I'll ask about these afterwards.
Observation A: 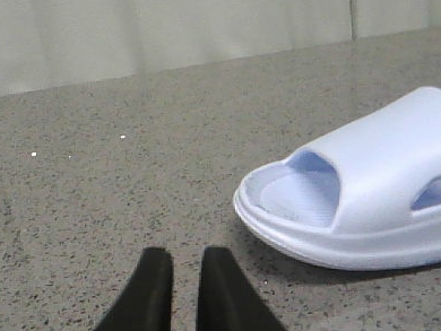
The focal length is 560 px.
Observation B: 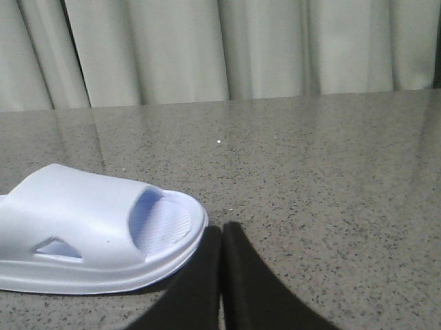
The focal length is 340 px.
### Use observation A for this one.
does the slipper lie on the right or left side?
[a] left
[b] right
b

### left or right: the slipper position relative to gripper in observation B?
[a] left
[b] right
a

